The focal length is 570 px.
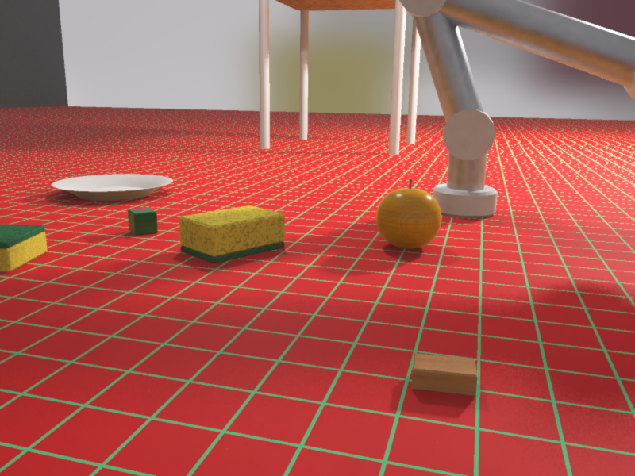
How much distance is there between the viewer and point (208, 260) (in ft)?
1.798

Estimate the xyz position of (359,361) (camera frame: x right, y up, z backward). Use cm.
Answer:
(2.6, -7.6, -35.0)

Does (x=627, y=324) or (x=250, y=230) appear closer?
(x=627, y=324)

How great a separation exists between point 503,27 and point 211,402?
0.590 m

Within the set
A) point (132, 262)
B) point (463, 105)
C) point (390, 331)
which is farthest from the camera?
point (463, 105)

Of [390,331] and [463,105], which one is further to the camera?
[463,105]

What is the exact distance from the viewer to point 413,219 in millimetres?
573

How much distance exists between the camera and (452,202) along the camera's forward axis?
0.763 m

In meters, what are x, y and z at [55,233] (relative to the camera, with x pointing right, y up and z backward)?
(-0.298, 0.005, -0.648)

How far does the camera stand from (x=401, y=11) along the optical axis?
1.470m

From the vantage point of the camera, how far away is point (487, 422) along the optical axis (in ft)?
0.941

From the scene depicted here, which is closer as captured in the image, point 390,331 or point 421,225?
point 390,331

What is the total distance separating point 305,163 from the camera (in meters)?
1.324

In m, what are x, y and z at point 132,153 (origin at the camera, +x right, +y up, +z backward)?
(-0.480, 0.220, -1.482)

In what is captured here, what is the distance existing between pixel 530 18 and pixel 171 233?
0.492 meters

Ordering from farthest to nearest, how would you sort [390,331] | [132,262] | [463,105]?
1. [463,105]
2. [132,262]
3. [390,331]

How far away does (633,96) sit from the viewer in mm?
673

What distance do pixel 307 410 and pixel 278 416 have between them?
0.052ft

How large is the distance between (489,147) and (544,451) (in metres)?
0.535

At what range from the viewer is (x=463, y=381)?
31.0 centimetres

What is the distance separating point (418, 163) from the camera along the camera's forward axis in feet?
4.456

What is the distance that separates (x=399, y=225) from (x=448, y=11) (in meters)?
0.320

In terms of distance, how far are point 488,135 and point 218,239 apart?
0.394 m
